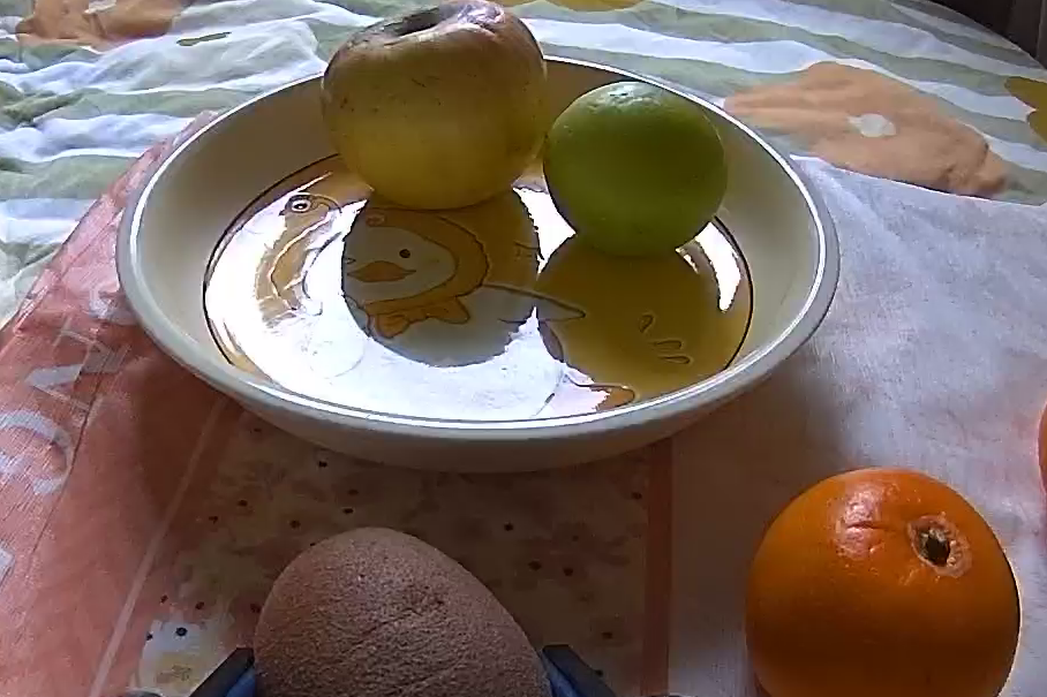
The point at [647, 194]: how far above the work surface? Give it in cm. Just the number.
3

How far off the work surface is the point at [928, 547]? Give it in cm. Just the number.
4

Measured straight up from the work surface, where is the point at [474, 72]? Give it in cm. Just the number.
5

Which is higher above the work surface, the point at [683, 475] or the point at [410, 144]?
point at [410, 144]

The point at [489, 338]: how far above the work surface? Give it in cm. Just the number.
0

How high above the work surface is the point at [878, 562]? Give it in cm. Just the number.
4

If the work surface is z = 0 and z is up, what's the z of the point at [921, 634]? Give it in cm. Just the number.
4

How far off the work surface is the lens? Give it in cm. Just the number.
15

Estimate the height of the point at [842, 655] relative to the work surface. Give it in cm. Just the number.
3

